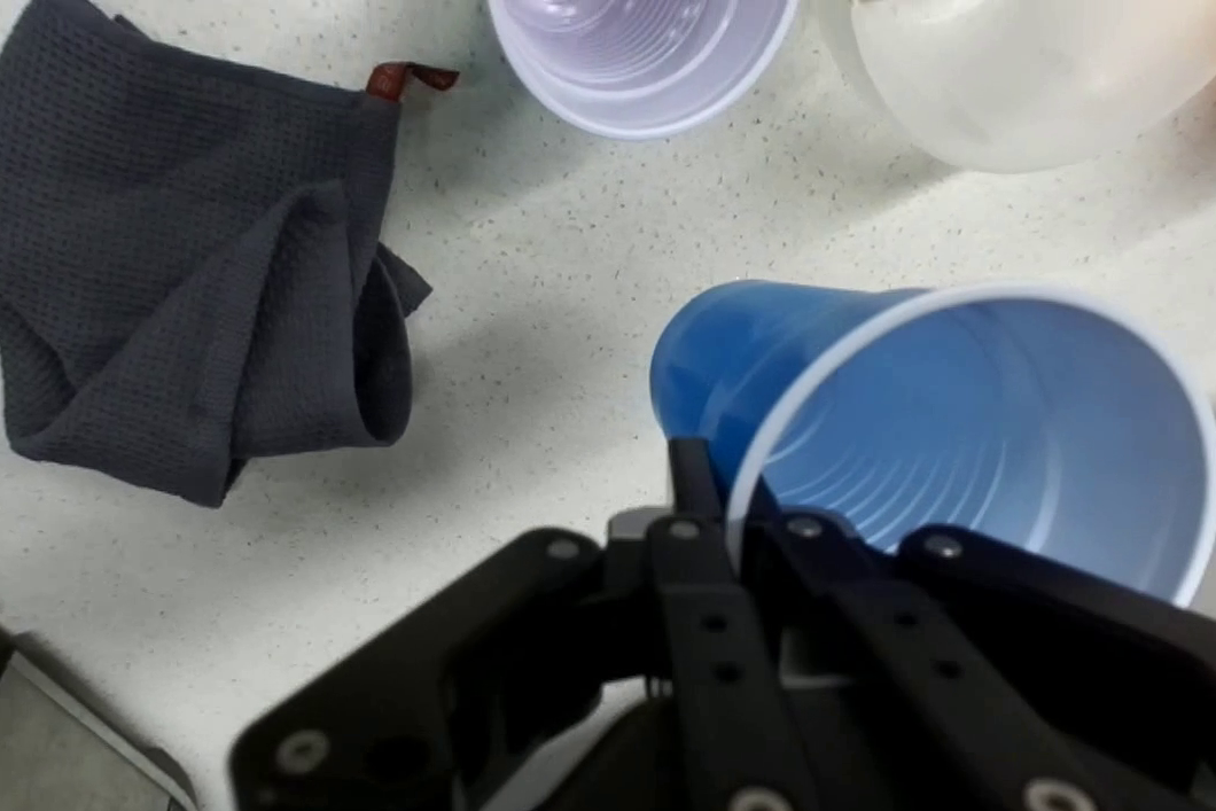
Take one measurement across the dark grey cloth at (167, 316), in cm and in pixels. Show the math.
True size ≈ 17.8 cm
Edge pixels: (124, 479), (235, 64)
Size in pixels = √((235 - 124)² + (479 - 64)²) = 430 px
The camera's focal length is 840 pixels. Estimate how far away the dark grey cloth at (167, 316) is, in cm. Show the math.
Depth = focal length × true size / size in pixels = 840 × 17.8 / 430 = 34.8 cm
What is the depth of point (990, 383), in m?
0.188
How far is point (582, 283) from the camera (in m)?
0.408
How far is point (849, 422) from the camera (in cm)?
23.1
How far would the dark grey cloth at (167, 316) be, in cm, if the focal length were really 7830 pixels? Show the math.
Depth = focal length × true size / size in pixels = 7830 × 17.8 / 430 = 324.1 cm
